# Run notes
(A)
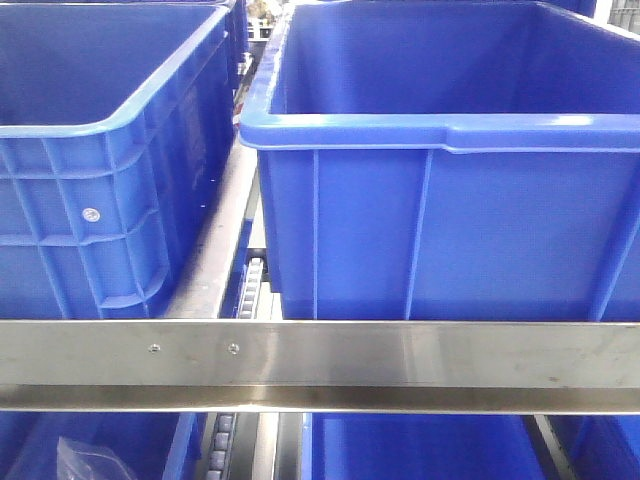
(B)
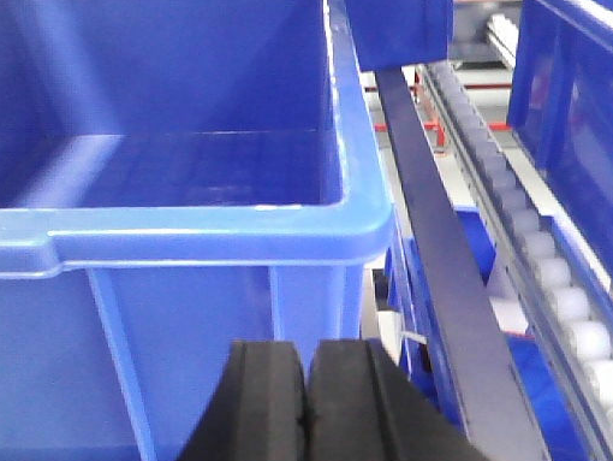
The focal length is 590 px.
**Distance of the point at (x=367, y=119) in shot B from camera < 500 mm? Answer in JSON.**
{"value": true}

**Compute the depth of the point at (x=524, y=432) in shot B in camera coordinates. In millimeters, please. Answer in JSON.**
{"value_mm": 329}

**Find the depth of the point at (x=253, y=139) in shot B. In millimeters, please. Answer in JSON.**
{"value_mm": 650}

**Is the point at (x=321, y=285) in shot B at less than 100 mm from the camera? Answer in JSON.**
{"value": false}

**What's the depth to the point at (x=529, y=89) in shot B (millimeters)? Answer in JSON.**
{"value_mm": 639}

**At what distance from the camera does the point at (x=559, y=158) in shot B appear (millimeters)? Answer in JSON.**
{"value_mm": 574}

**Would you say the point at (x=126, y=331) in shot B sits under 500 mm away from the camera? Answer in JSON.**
{"value": true}

